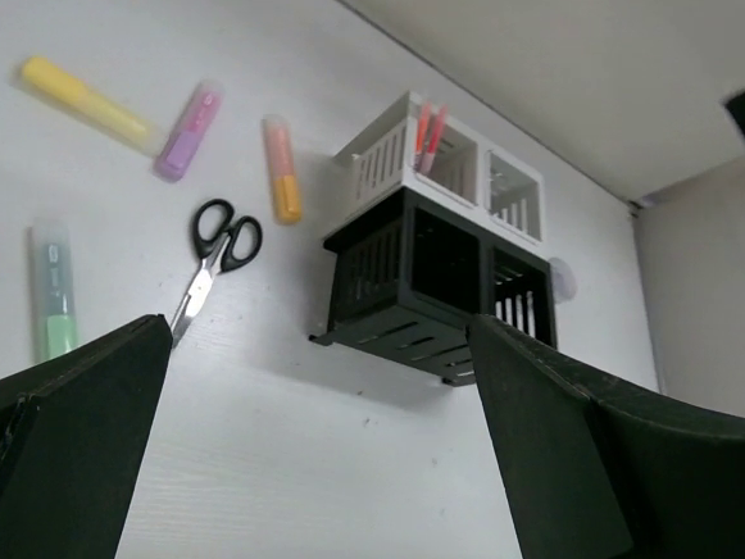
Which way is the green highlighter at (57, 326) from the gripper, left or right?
Left.

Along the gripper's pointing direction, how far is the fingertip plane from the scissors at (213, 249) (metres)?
0.206m.

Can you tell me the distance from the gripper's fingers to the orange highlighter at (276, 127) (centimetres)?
40.0cm.

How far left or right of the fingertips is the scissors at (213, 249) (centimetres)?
Left by 10.1cm.

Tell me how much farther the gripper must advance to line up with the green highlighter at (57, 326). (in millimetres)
103mm.

